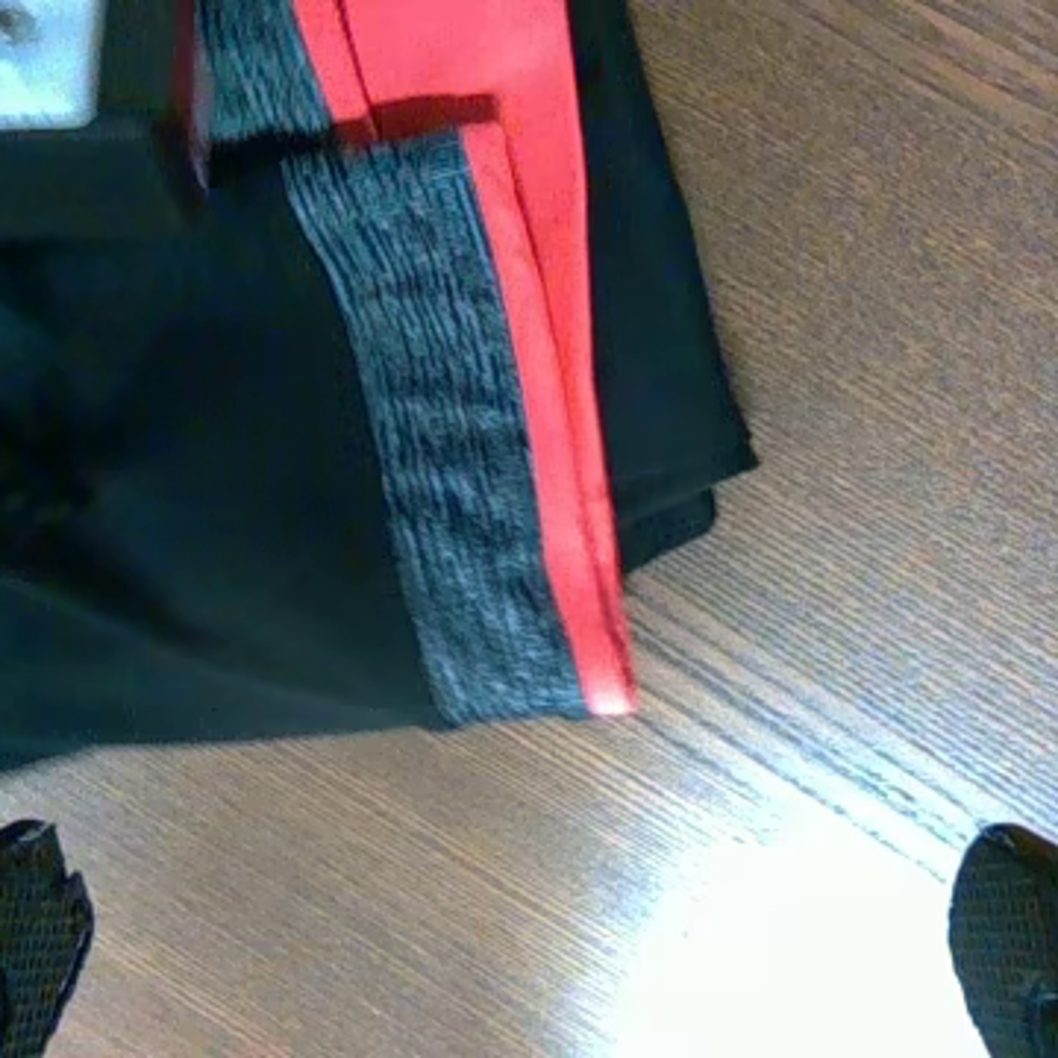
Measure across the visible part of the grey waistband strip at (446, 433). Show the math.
Physical size ≈ 3.5 cm
Endpoints: (379, 453), (520, 412)
Size in the image = √((520 − 379)² + (453 − 412)²) = 147 px
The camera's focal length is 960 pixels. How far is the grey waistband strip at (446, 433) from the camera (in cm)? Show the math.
Depth = focal length × physical size / size in the image = 960 × 3.5 / 147 = 22.9 cm
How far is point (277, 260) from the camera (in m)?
0.217
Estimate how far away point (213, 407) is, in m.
0.231
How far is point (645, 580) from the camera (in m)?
0.254
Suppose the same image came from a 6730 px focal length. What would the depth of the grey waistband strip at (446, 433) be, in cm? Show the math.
Depth = focal length × physical size / size in the image = 6730 × 3.5 / 147 = 160.2 cm
